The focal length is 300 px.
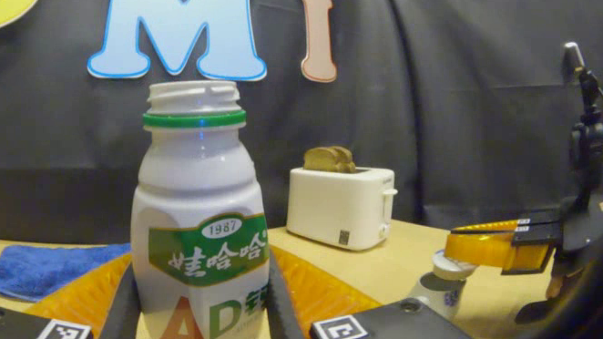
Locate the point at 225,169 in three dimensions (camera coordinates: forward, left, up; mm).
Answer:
(93, 24, 0)

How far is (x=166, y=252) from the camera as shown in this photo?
8.8cm

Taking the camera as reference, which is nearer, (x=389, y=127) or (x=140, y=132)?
(x=140, y=132)

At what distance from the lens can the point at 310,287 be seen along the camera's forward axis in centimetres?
11.1

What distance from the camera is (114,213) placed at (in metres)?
0.473

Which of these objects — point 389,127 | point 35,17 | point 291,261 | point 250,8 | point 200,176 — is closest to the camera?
point 200,176

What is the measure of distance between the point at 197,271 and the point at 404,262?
0.512 metres

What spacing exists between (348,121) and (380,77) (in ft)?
0.761

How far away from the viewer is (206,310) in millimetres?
95

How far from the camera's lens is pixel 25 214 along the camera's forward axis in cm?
36.6

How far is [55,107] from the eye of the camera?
367 mm

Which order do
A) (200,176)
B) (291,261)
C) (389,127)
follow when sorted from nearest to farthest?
(200,176), (291,261), (389,127)

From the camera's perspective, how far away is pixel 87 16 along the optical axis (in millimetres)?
363

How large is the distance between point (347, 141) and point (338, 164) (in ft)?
0.885

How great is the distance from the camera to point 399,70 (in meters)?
0.935

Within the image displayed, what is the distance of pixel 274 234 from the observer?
69.3 centimetres

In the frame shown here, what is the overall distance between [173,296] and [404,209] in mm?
1020

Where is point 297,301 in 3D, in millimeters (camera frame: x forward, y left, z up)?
(102, -3, -56)

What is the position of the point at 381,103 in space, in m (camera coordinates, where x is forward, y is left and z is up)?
(0.929, -0.273, 0.228)

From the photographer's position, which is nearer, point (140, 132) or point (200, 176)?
point (200, 176)

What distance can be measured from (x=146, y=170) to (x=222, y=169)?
2.6 cm

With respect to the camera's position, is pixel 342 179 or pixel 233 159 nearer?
pixel 233 159

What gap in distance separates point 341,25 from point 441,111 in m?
0.465
